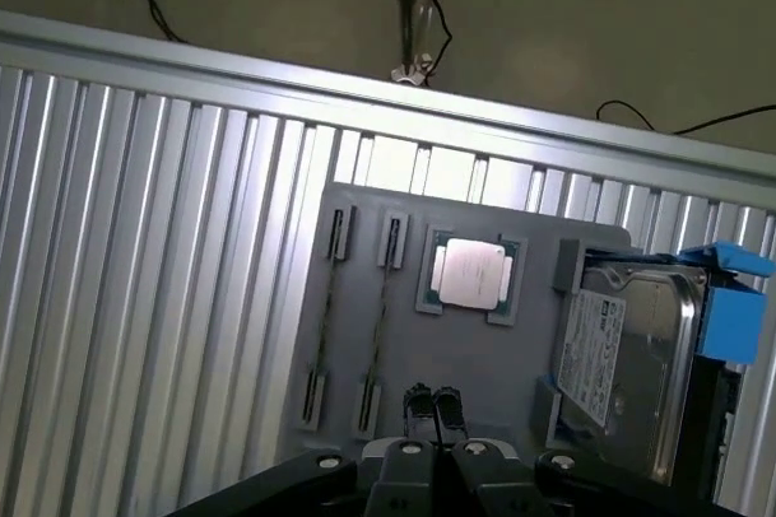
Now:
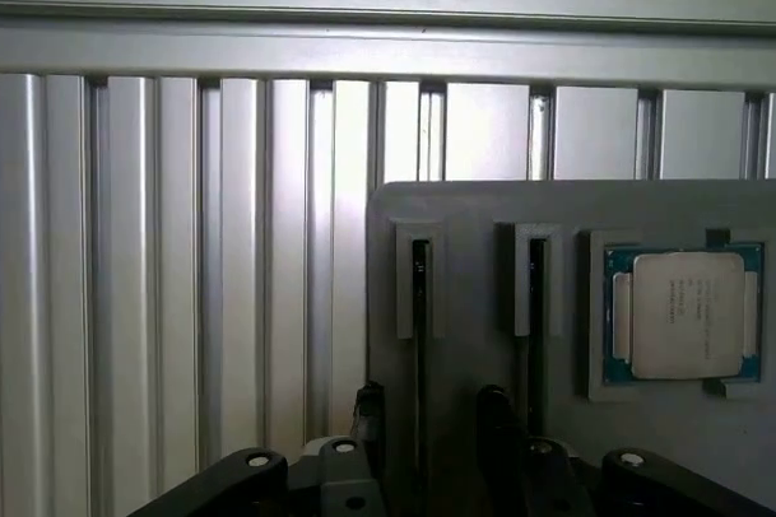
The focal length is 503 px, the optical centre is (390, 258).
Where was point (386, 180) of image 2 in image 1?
[334, 180]
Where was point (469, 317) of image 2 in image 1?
[363, 258]
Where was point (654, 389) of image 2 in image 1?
[456, 313]
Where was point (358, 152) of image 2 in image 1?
[323, 164]
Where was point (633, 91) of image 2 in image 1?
[473, 155]
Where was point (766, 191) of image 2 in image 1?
[526, 218]
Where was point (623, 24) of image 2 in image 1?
[473, 120]
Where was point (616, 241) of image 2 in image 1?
[440, 229]
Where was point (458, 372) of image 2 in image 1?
[353, 286]
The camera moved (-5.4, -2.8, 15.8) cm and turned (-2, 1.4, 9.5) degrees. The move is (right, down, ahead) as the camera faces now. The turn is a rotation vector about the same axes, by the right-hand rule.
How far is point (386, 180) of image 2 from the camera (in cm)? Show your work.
Same point in image 1: (334, 180)
Lens distortion: small
With the camera's turn undone = (334, 180) rotated by (2, -1.4, -9.5) degrees = (308, 173)
Disparity in x = 308 - 386 = -78 px
Pixels from centre = 308 - 390 = -82 px
Depth = (focal length · move right - pixels from centre · move ahead) / disparity = (503 · (-5.4) - (-82) · 15.8) / (-78) = (-2716.2 - (-1295.6)) / (-78) = -1420.6 / (-78) = 18.2 cm
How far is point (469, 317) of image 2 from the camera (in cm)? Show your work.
Same point in image 1: (363, 258)
Lens distortion: small
With the camera's turn undone = (363, 258) rotated by (2, -1.4, -9.5) degrees = (350, 246)
Disparity in x = 350 - 469 = -119 px
Pixels from centre = 350 - 390 = -40 px
Depth = (focal length · move right - pixels from centre · move ahead) / disparity = (503 · (-5.4) - (-40) · 15.8) / (-119) = (-2716.2 - (-632)) / (-119) = -2084.2 / (-119) = 17.5 cm
